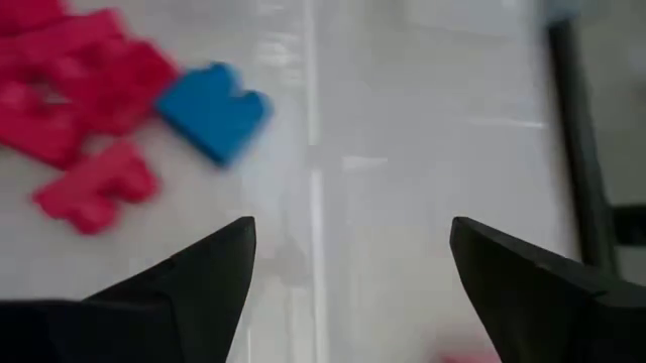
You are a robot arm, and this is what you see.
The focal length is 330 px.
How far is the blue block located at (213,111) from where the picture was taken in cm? 22.7 cm or so.
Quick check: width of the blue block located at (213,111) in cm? Probably around 6.4 cm.
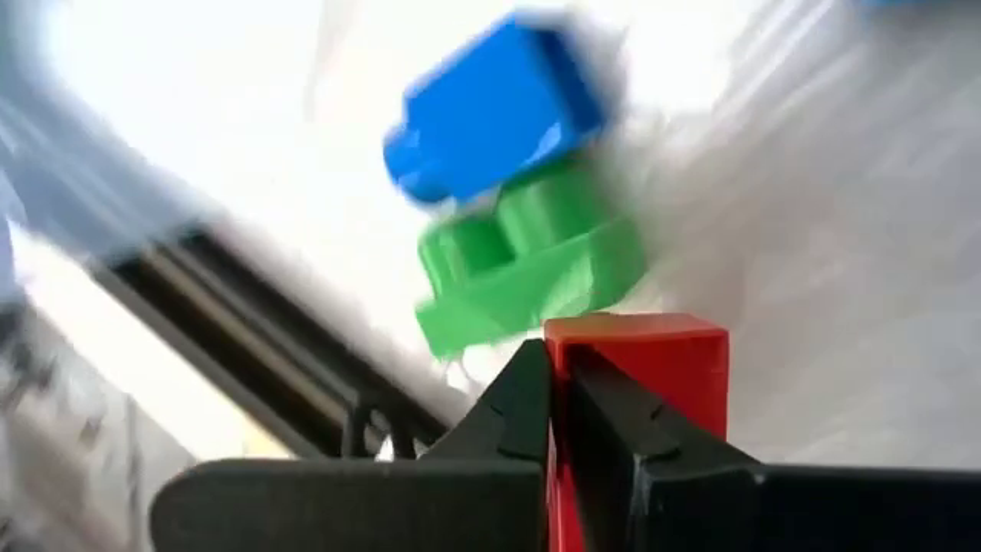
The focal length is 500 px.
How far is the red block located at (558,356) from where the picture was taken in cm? 9.3 cm or so.
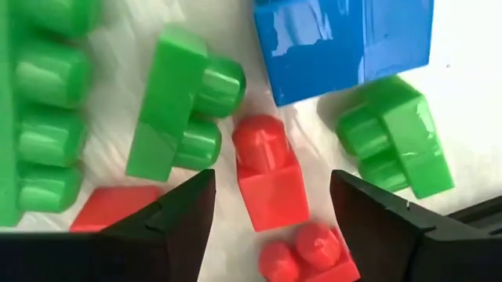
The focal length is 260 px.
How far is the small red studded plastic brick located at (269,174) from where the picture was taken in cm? 12.8 cm or so.
